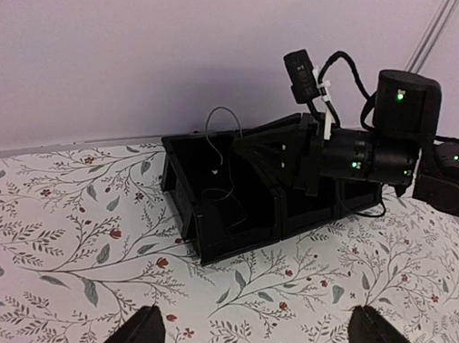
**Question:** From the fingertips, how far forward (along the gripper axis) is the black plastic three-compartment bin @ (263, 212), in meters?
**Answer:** Around 0.297 meters to go.

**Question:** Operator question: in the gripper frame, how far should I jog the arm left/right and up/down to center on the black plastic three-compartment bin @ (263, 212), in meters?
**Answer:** Go 0.009 meters to the right and 0.154 meters down.

